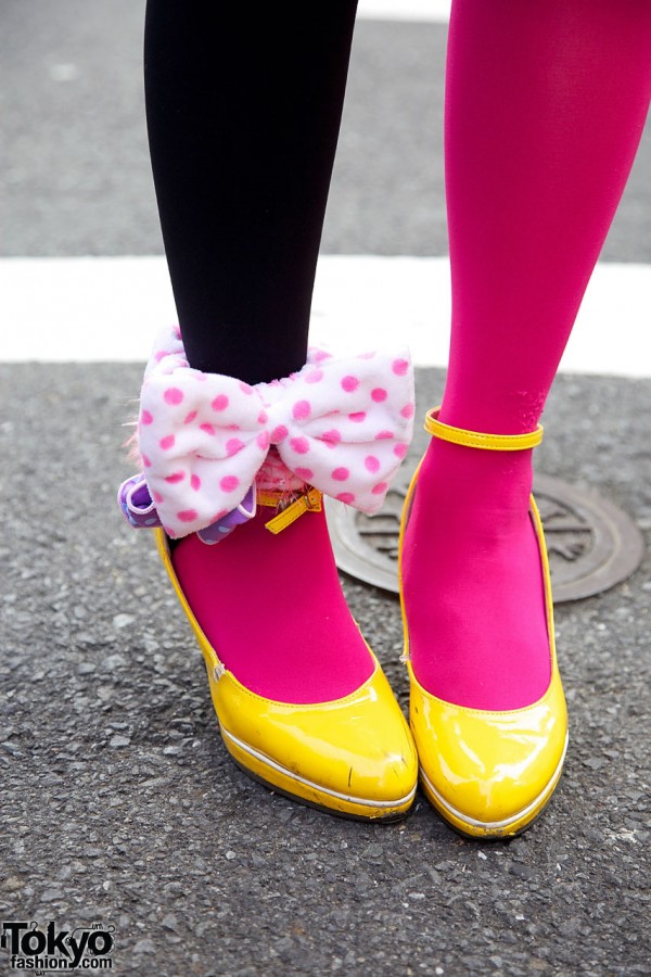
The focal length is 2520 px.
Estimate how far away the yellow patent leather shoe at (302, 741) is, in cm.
130.9
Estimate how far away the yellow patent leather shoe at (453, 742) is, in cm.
130.4
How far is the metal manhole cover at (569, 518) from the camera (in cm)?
157.1
